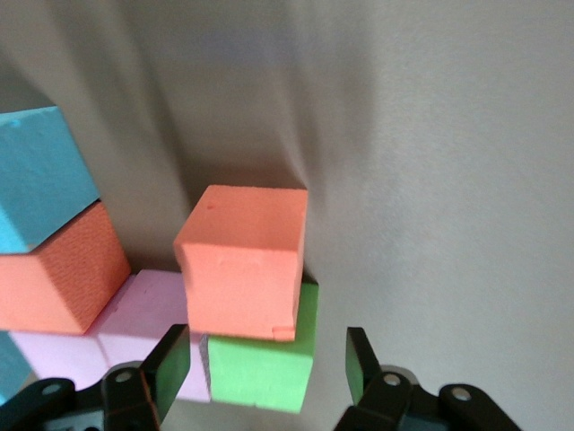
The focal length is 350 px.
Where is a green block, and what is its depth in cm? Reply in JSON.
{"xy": [257, 373], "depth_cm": 20.5}
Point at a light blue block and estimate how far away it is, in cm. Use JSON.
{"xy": [47, 183], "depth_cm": 18.8}
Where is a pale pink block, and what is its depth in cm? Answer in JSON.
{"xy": [152, 305], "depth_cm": 22.7}
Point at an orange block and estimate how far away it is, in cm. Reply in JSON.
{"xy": [56, 286], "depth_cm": 19.2}
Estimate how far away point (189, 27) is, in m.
0.166
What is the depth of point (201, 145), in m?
0.198
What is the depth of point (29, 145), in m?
0.178
